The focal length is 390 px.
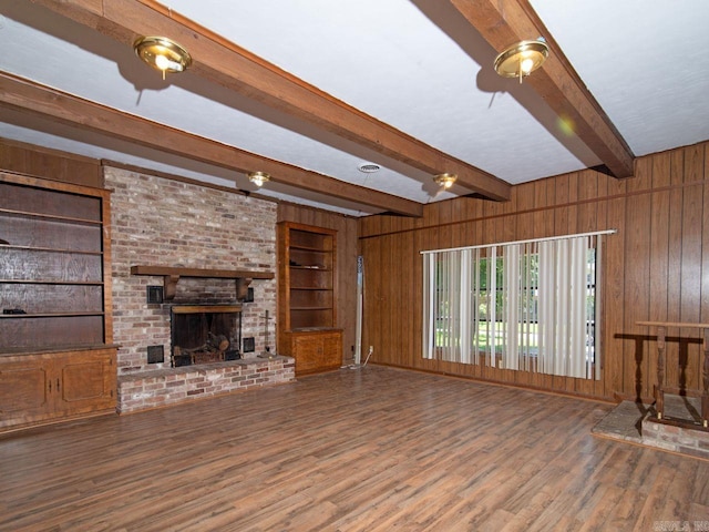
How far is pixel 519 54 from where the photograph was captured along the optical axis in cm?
212

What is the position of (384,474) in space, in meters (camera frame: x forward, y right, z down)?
(2.83, 0.22, 1.53)

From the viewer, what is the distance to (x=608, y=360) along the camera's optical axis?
468cm

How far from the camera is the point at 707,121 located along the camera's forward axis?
3.58 m

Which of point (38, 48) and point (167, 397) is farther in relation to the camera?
point (167, 397)

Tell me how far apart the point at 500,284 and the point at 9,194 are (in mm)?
6066

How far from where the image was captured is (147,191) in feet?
16.1

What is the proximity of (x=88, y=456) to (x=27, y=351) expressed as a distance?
4.48ft

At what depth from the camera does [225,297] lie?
570cm

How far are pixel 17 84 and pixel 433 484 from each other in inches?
163

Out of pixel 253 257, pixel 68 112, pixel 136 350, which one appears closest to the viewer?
pixel 68 112

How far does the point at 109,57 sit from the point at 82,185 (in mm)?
2325

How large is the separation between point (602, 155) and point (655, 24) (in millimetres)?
1726

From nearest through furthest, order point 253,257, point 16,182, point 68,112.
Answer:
point 68,112
point 16,182
point 253,257

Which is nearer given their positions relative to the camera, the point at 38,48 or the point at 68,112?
the point at 38,48

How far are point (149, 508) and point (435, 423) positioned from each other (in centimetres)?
261

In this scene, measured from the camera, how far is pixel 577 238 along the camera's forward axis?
16.1 feet

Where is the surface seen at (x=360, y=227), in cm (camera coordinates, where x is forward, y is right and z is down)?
(780, 12, -77)

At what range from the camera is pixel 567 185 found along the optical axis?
5094 mm

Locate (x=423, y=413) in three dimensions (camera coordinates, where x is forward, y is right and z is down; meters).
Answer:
(4.26, 0.76, 1.62)

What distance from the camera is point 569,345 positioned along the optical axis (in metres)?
4.92

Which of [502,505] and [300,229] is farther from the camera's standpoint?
[300,229]

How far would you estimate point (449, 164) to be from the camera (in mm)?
4414
